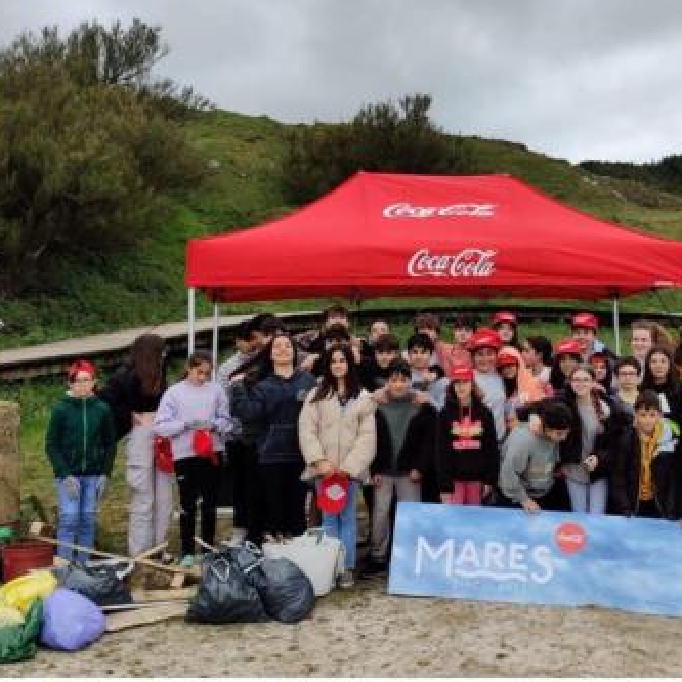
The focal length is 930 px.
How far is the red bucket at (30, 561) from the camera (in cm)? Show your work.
Edge pixels: (2, 562), (54, 552)
True span ≈ 33.5 cm
Span in the image = √((54 - 2)² + (562 - 552)²) = 53 px
Depth = focal length × true span / span in the image = 930 × 33.5 / 53 = 587.8 cm
